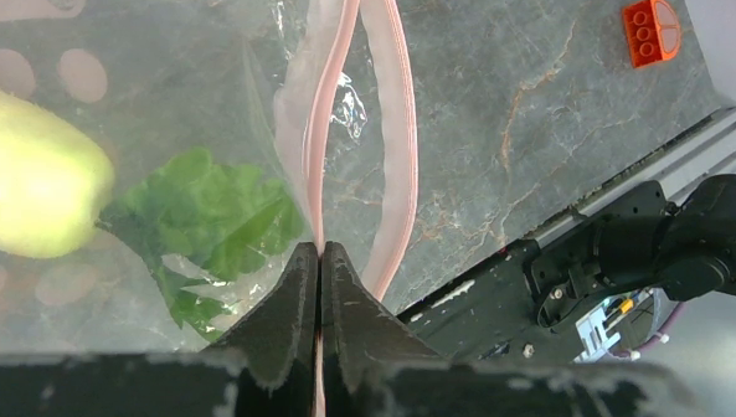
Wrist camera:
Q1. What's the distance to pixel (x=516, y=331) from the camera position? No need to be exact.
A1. Close to 46 centimeters.

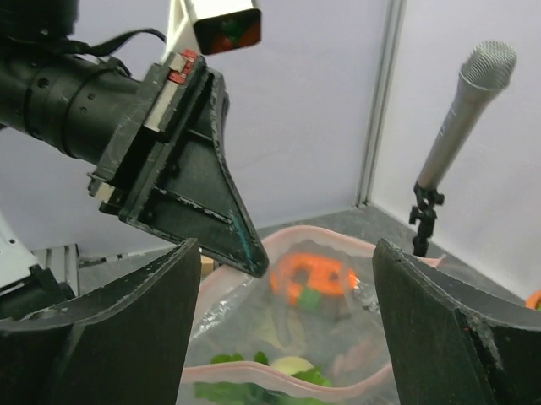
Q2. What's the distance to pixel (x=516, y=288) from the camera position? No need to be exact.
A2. Close to 66 centimeters.

